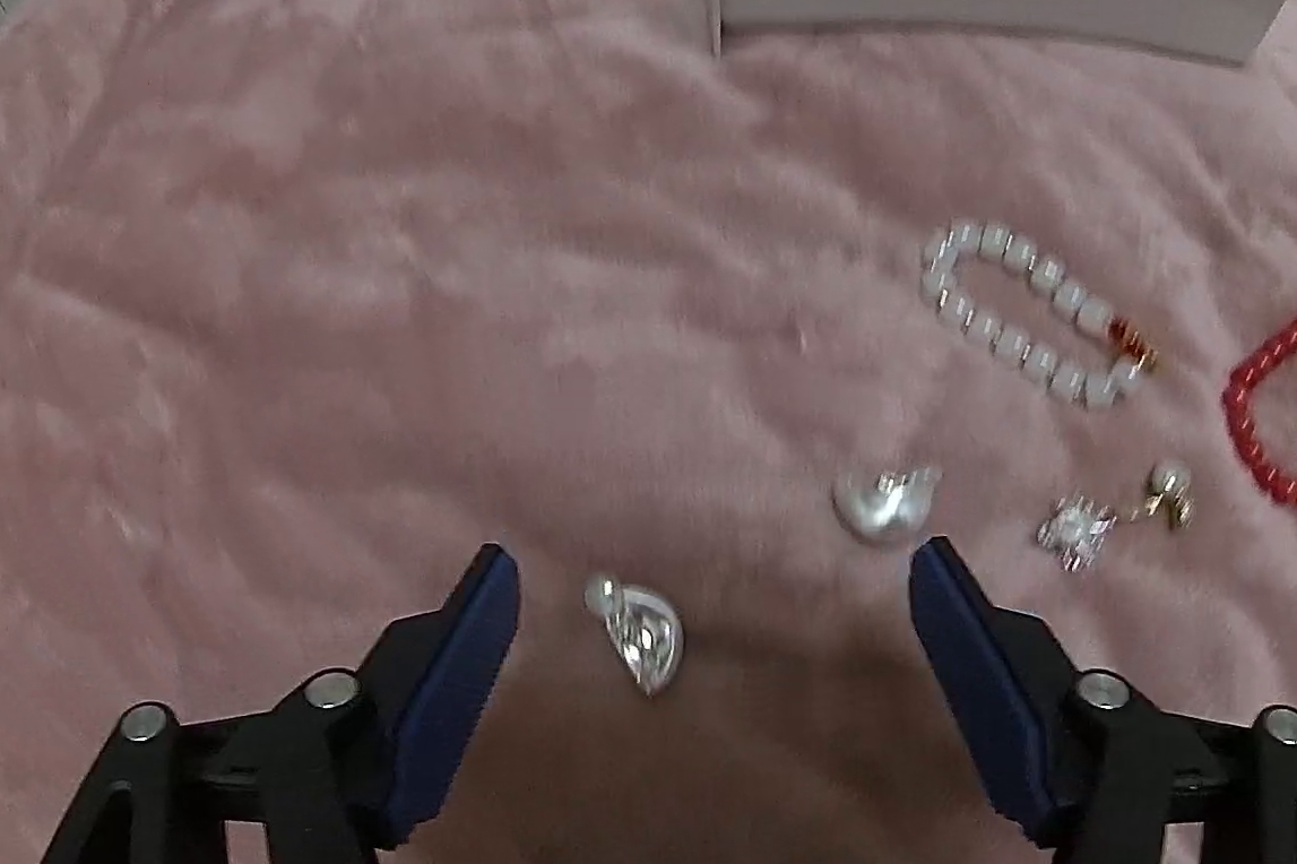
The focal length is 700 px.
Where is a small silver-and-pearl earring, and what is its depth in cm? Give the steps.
Pixel: (640, 632)
Edges: (611, 576), (675, 677)
Span in pixels = √((675 − 611)² + (677 − 576)²) = 120 px
Actual span ≈ 2.8 cm
Depth = focal length × actual span ÷ span in pixels = 700 × 2.8 ÷ 120 = 16.3 cm
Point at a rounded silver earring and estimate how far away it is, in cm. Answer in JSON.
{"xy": [882, 498], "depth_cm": 17.0}
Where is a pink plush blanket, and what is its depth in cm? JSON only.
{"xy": [303, 274], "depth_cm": 19.9}
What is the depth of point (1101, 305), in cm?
19.3
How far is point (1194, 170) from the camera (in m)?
0.214
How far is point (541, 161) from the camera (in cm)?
22.1
